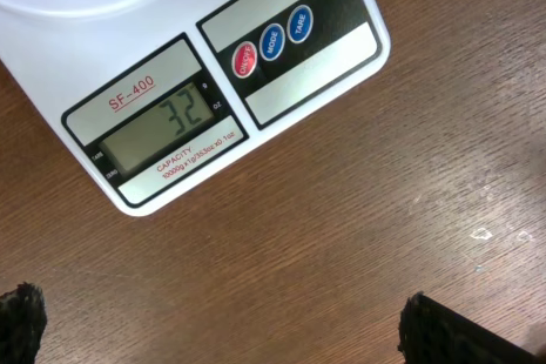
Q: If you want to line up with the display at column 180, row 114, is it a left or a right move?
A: left
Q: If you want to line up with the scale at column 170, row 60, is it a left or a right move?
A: left
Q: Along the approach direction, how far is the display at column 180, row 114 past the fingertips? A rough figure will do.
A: 4 in
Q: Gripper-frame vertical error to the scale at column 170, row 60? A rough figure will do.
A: up: 2 in
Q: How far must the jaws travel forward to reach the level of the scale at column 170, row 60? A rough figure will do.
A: 4 in
